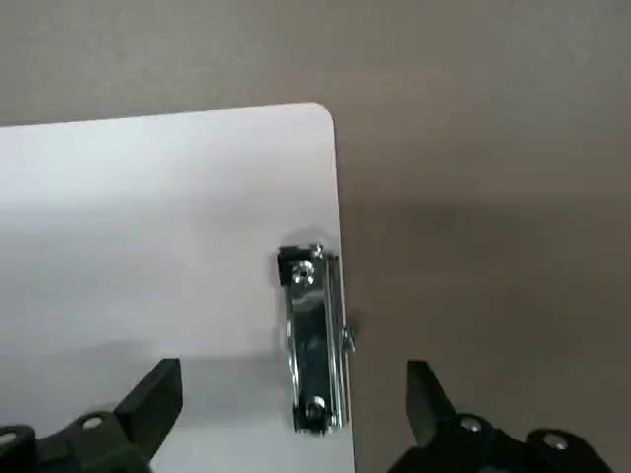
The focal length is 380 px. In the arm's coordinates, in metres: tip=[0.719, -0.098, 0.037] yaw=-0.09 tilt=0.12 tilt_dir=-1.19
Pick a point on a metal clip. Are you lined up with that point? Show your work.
Metal clip: at (320, 342)
Where the gripper would land: (297, 337)
Error right in the picture ≈ 0.010 m
Error up in the picture ≈ -0.002 m
Picture right, in the arm's axes = (cos(yaw), sin(yaw)) = (cos(-0.09), sin(-0.09)) = (0.996, -0.090)
Picture up, in the arm's axes = (-sin(yaw), cos(yaw)) = (0.090, 0.996)
Move = error right · picture right + error up · picture up = 0.010 · (0.996, -0.090) + (-0.002) · (0.090, 0.996) = (0.010, -0.003) m
Goal = tip + move = (0.719, -0.098) + (0.010, -0.003) = (0.729, -0.101) m
Distance to move = √(0.010² + (-0.003)²) = 0.010 m
Lined up (within 0.02 m)? 0.010 < 0.02, so yes
